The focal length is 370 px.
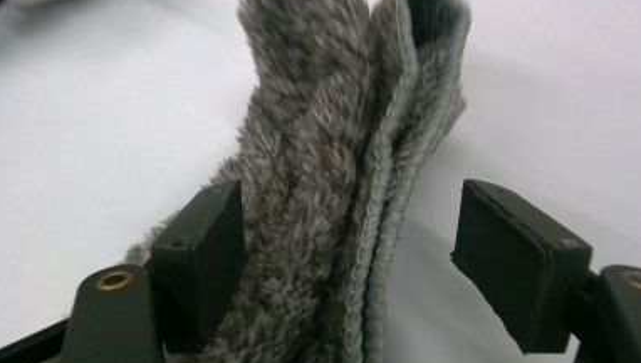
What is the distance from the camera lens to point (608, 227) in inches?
4.60

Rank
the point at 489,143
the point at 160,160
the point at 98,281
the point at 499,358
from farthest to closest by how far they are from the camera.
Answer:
the point at 160,160 > the point at 489,143 > the point at 499,358 > the point at 98,281

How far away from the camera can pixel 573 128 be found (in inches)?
5.19

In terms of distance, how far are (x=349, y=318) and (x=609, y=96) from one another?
0.13 metres

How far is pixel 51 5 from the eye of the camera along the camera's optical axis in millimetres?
243

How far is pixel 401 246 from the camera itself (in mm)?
129

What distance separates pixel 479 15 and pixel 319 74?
3.77 inches

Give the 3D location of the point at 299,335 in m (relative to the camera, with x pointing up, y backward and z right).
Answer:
(-0.040, -0.094, -0.005)

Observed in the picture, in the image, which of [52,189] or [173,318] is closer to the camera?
[173,318]

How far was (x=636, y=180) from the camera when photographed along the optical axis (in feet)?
0.40

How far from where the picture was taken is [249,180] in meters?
0.13

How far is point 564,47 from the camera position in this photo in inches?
5.75

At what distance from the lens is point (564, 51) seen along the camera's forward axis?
0.14 metres

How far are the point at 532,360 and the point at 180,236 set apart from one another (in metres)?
0.09

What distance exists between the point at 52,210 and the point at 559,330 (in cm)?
20.0

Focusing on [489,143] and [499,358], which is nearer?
[499,358]

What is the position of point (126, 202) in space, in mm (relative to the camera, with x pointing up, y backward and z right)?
(-9, -163, -87)

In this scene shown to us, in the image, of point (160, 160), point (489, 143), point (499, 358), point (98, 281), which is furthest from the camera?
point (160, 160)

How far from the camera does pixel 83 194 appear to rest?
17.1 centimetres

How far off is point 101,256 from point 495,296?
152mm

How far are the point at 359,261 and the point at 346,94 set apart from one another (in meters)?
0.04

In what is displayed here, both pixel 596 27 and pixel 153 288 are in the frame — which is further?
pixel 596 27

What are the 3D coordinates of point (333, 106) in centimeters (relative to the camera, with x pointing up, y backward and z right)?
(2.1, -10.2, 0.4)
